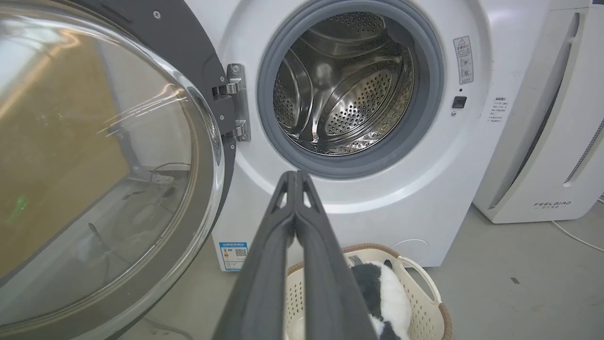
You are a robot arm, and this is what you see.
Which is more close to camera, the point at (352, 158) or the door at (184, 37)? The door at (184, 37)
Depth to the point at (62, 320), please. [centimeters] 22.3 centimeters
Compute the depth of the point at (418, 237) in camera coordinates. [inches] 22.2 inches
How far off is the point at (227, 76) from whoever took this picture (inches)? 15.4 inches
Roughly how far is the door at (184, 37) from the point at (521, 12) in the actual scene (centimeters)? 49.6 centimeters
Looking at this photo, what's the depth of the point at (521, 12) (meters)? 0.333 meters
